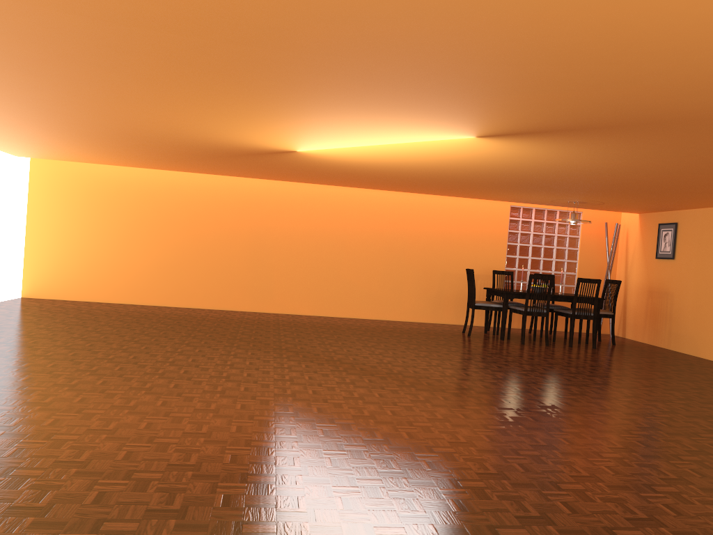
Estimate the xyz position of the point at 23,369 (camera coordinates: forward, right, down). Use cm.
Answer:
(386, -208, 64)

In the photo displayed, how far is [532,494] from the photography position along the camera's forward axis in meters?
2.42

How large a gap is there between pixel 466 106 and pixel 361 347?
3.06 m

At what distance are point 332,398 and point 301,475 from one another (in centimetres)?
132

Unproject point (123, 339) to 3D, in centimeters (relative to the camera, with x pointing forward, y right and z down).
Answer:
(525, -198, 61)

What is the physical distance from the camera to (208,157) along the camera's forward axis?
20.1 feet

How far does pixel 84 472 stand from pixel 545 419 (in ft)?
8.20

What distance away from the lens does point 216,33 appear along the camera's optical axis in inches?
96.5

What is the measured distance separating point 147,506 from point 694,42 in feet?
8.06

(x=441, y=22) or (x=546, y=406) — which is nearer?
(x=441, y=22)

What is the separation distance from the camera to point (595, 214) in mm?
8795

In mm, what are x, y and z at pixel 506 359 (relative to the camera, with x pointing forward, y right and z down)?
(5812, 1412, 862)

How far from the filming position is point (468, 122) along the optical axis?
3695 millimetres

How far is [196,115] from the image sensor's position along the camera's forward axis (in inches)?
161

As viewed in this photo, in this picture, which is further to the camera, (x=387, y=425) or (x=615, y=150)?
(x=615, y=150)

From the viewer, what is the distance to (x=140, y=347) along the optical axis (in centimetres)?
495

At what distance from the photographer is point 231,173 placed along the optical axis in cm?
739

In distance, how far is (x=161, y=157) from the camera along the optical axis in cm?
641

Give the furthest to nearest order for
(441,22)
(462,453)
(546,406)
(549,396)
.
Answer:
(549,396) > (546,406) > (462,453) > (441,22)

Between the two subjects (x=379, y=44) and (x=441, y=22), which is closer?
(x=441, y=22)

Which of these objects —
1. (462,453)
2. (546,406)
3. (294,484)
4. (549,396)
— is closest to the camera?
(294,484)

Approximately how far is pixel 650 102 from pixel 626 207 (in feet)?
17.1

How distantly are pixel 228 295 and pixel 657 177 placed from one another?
5.25 metres
